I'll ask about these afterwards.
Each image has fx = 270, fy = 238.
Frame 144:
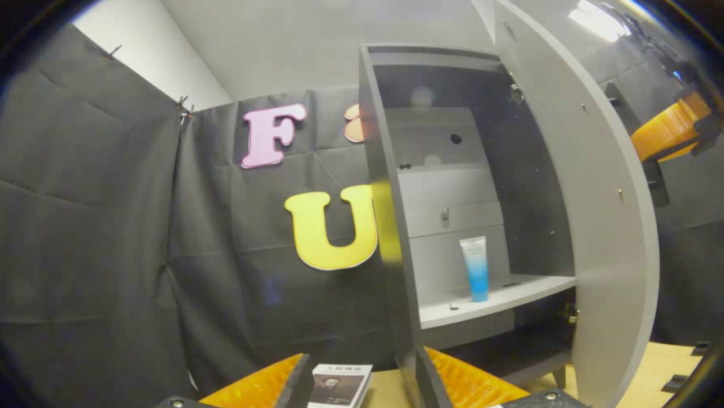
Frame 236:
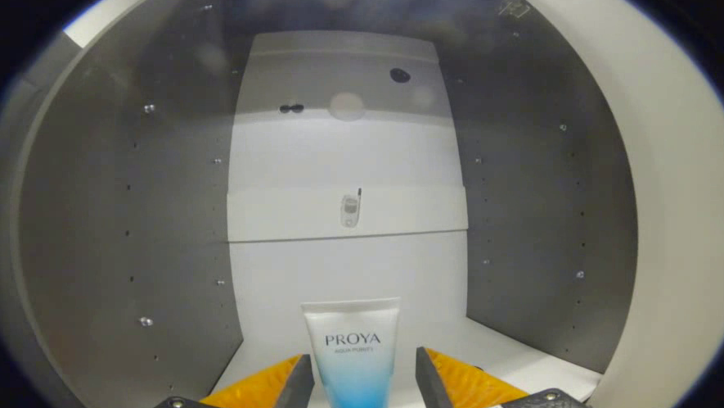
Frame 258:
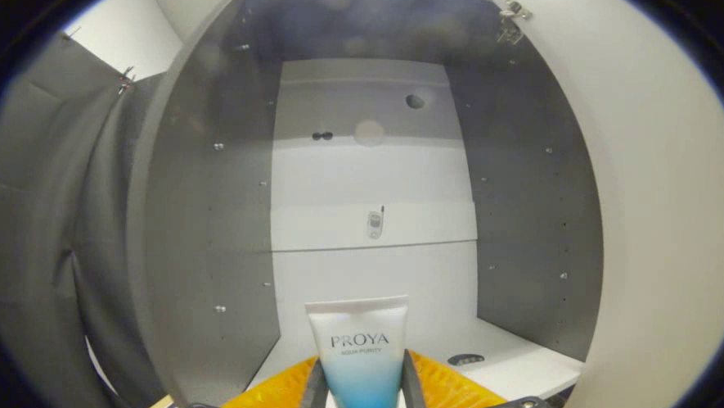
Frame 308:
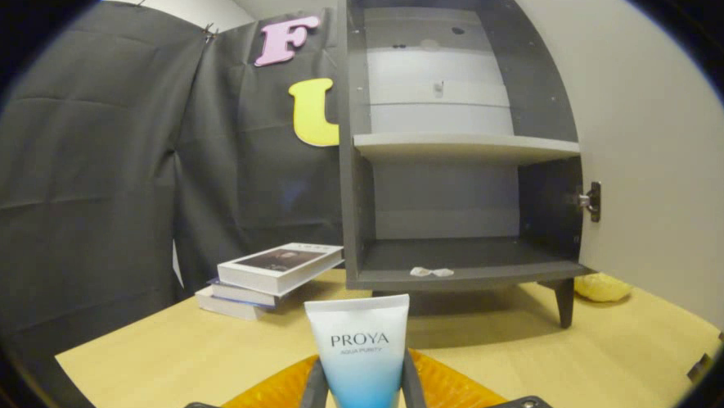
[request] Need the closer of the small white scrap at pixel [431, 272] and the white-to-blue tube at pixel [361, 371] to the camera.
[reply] The white-to-blue tube.
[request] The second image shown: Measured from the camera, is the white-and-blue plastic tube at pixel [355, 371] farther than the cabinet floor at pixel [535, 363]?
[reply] No.
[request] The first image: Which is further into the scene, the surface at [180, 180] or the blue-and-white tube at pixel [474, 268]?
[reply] The surface at [180, 180].
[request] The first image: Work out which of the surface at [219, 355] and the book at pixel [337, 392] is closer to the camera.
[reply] The book at pixel [337, 392].
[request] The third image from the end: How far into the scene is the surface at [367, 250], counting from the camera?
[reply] 0.433 metres.
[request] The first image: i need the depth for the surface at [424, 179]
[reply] 0.814 metres.
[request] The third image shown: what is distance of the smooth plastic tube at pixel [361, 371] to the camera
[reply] 0.100 metres.
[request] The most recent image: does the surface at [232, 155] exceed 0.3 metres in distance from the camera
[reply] Yes.
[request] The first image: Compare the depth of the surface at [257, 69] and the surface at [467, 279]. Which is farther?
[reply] The surface at [257, 69].
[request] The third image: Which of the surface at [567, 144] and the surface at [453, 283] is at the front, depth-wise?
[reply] The surface at [567, 144].
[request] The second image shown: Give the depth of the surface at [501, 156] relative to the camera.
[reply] 0.341 metres.
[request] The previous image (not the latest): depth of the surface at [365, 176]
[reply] 0.457 metres.
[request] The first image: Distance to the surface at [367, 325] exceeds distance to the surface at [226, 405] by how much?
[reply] 0.828 metres.
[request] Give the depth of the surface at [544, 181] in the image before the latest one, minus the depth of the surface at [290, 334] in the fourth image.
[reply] 0.089 metres.
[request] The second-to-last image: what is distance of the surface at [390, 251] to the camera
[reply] 0.435 metres.
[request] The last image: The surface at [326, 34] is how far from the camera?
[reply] 0.379 metres.
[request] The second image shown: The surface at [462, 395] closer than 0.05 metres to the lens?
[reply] No.
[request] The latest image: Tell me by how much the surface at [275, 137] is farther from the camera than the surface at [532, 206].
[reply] 0.153 metres.
